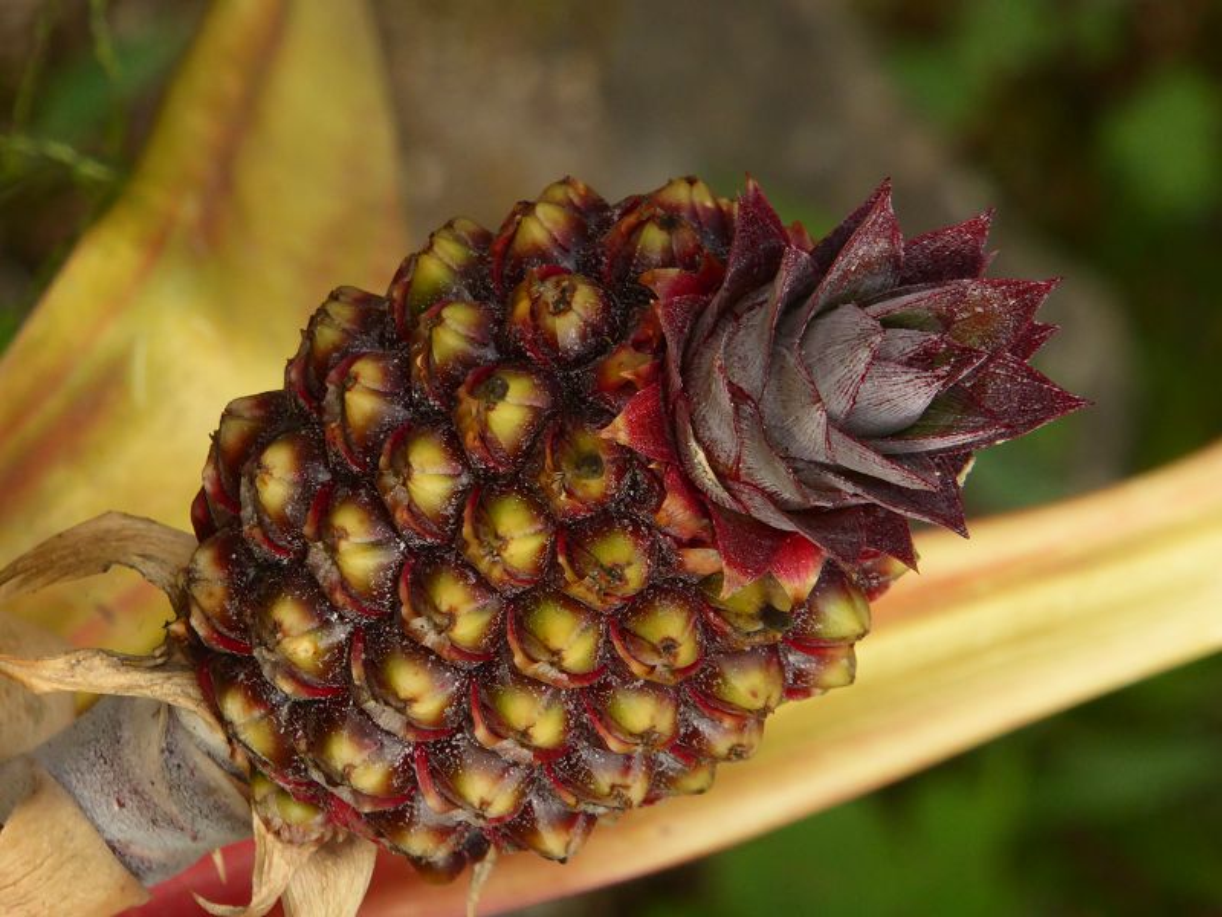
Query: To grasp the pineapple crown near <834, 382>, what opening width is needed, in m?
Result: About 0.057 m.
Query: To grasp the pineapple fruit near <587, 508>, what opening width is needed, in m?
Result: About 0.086 m.
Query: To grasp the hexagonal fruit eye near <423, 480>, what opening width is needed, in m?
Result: About 0.013 m.
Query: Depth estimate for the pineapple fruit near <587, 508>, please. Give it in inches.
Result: About 10.4 in.
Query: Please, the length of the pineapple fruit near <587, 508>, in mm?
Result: About 132 mm.
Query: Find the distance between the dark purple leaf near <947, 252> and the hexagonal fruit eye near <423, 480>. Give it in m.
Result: About 0.081 m.
